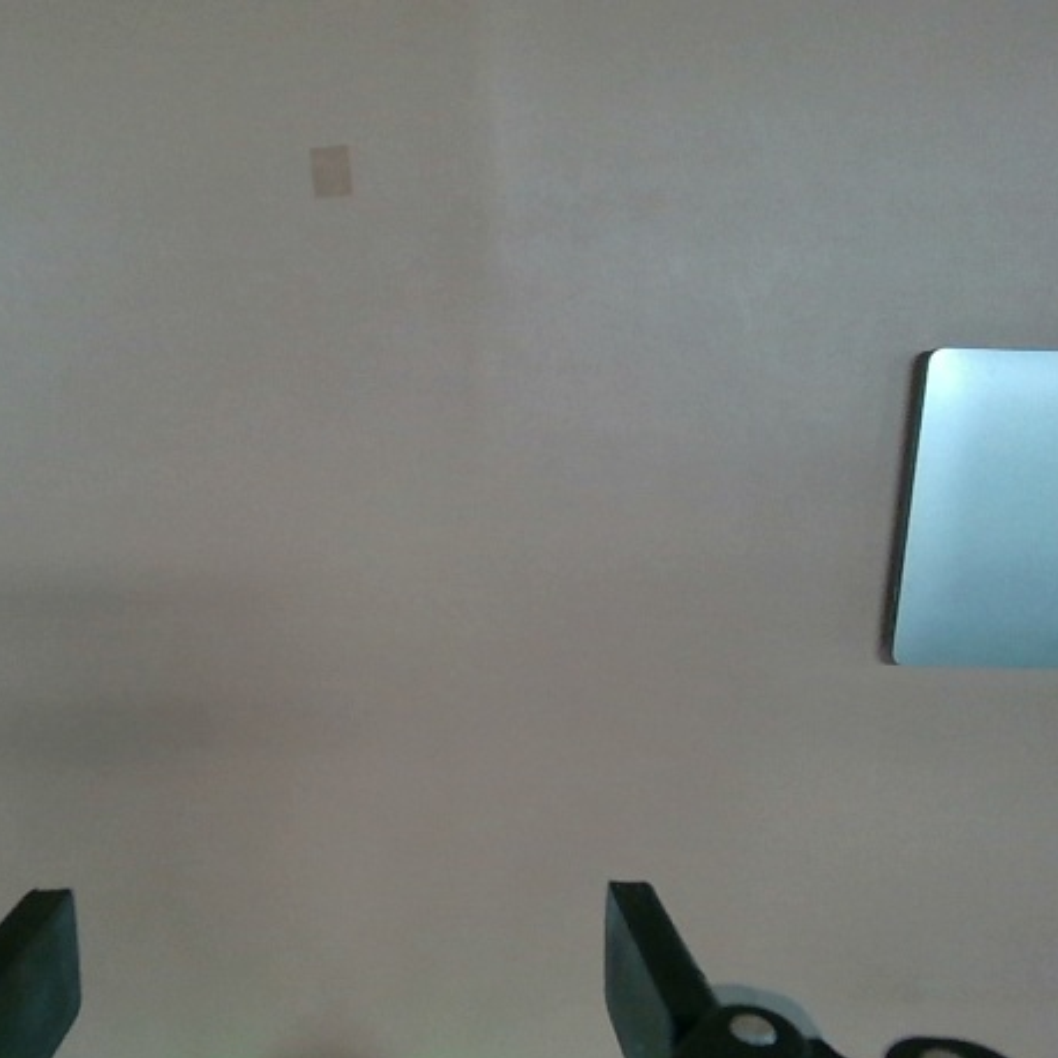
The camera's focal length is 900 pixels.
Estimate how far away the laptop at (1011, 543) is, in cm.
60.2
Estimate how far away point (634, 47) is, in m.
0.538
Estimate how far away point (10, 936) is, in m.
0.131
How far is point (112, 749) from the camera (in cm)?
62.2
